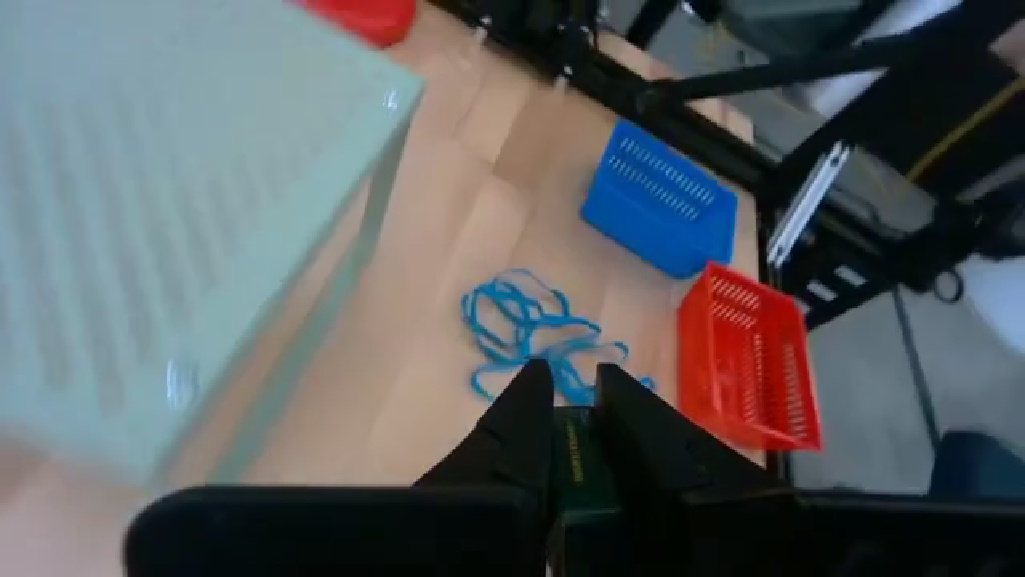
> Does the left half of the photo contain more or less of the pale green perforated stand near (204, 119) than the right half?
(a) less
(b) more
b
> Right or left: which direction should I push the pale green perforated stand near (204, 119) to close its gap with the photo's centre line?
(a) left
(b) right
b
